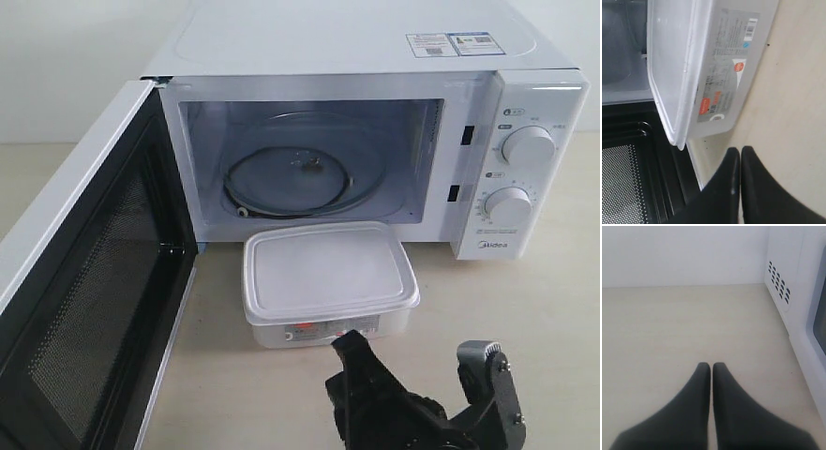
For the fingertips to be even with the microwave at (614, 55), the arm must advance 32.7 cm.
With respect to the fingers, the microwave at (614, 55) is located on the left.
Along the gripper's pointing direction, the container at (725, 60) lies ahead of the fingertips by 7.1 cm.
Lining the jaws up with the container at (725, 60) requires a translation of 1.1 cm to the left and 4.4 cm up.
